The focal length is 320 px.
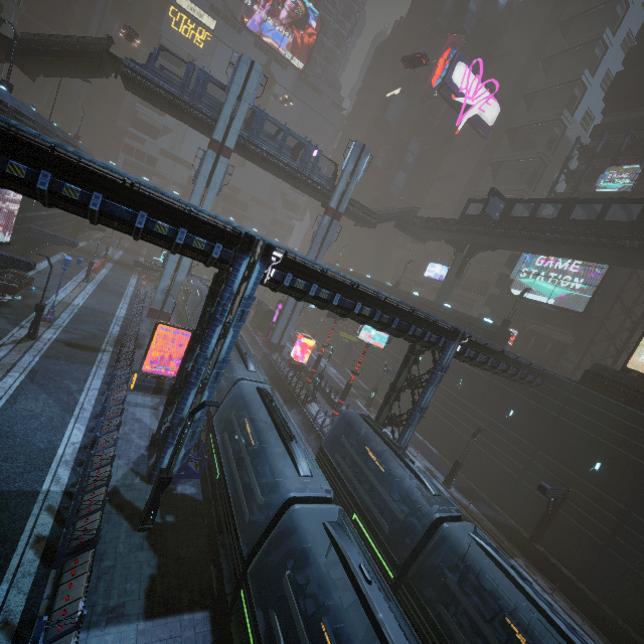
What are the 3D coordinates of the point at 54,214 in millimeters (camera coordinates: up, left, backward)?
(11586, 28883, -34812)

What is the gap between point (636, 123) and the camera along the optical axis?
122 ft

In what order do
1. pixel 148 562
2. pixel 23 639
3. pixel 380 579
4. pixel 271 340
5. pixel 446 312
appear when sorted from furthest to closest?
1. pixel 271 340
2. pixel 446 312
3. pixel 380 579
4. pixel 148 562
5. pixel 23 639

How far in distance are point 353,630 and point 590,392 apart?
24.7 metres

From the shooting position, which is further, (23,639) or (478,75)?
(478,75)

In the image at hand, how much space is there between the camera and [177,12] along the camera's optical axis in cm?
7688

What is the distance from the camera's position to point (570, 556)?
73.9ft

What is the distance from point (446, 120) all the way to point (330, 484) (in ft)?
267

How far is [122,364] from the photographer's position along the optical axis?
22.2 metres

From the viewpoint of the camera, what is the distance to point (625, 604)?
19.8m

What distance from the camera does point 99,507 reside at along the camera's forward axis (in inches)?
464

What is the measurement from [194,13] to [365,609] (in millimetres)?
112306

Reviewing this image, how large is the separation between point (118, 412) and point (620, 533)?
31357 mm

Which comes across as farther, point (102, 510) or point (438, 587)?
point (438, 587)

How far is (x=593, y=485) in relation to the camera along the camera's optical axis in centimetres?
2270

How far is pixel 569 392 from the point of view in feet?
83.1

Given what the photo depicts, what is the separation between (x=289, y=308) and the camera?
40.3 meters

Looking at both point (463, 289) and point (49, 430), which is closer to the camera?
point (49, 430)

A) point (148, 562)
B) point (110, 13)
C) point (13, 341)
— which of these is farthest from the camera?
point (110, 13)

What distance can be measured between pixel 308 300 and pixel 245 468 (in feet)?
29.2

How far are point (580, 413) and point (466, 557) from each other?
1456cm

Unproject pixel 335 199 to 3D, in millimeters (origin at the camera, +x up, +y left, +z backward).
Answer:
(14523, -1614, -38250)

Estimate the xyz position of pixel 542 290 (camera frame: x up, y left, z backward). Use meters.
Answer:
(3.84, -26.77, -39.03)
